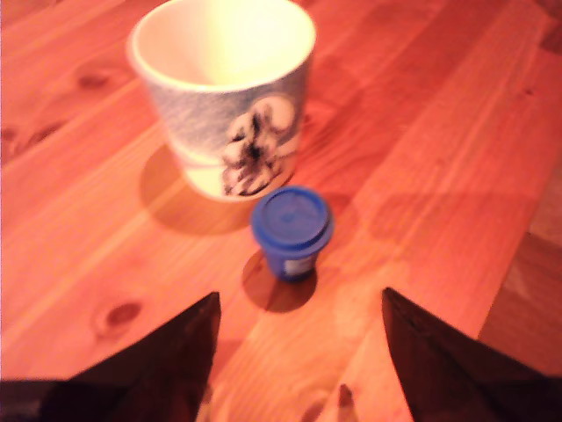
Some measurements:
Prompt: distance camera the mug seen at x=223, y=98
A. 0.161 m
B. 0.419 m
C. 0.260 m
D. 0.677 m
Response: A

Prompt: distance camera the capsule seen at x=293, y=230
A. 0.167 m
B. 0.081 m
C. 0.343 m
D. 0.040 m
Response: A

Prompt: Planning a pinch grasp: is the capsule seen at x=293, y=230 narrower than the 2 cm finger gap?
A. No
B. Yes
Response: A

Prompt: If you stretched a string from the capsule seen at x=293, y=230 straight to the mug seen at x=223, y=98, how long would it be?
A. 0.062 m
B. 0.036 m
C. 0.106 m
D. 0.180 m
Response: A

